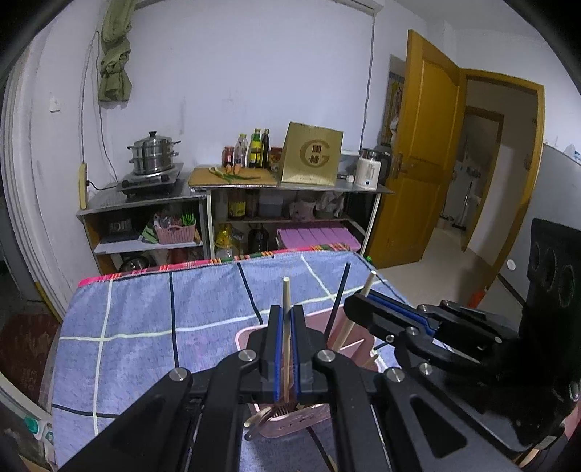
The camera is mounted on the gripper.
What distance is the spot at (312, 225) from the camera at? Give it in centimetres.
160.2
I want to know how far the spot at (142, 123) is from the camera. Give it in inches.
39.8
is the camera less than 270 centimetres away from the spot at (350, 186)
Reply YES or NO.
YES.
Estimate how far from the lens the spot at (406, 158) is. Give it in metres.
1.264
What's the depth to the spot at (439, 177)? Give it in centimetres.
147.2
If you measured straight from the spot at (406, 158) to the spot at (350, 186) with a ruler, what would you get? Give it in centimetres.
50.7
